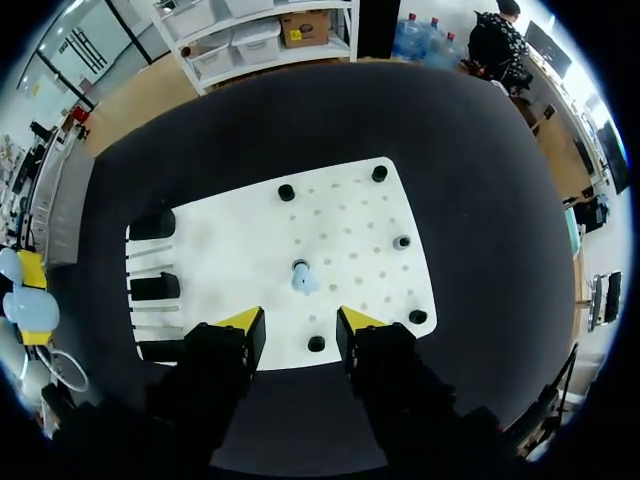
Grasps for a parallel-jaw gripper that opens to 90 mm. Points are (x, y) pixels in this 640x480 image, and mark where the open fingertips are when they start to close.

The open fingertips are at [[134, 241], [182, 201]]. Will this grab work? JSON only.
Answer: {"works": true}

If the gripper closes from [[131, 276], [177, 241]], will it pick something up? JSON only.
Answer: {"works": false, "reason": "slips"}

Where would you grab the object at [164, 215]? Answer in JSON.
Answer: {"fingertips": [[156, 255], [157, 208]]}

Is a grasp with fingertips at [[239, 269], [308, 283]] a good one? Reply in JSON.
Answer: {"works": false, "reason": "finger_hits_object"}

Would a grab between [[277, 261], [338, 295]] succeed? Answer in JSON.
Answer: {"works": true}

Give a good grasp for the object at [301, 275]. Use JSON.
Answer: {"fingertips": [[300, 305], [313, 253]]}

